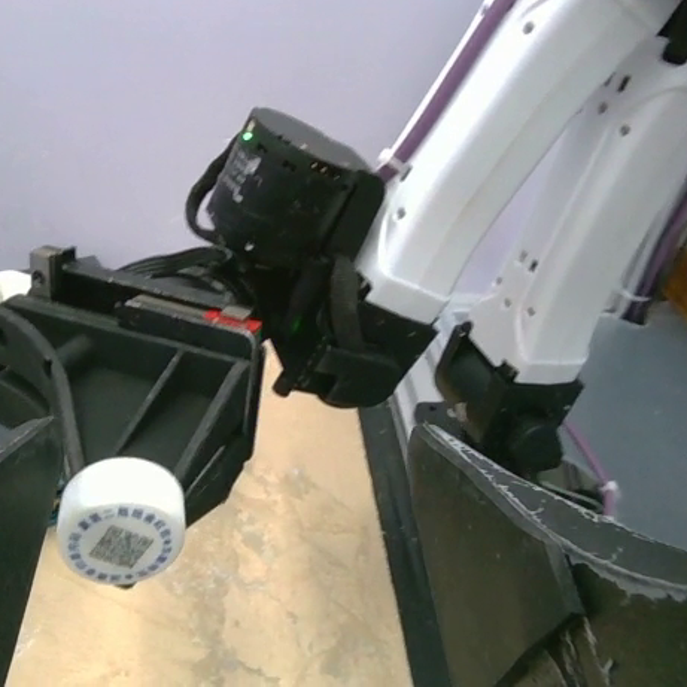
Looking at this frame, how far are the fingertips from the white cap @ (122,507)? 29 millimeters
